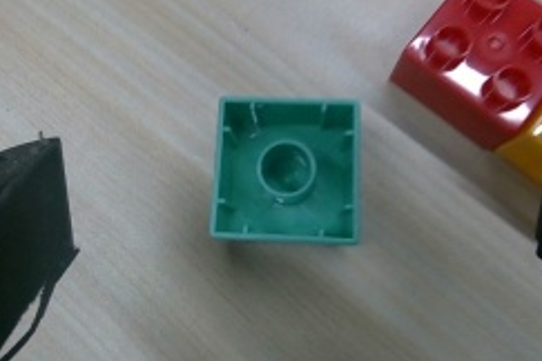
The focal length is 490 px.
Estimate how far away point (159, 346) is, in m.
0.121
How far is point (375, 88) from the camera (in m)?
0.134
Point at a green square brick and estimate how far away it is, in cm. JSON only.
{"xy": [286, 199], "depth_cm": 11.2}
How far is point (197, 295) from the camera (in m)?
0.123
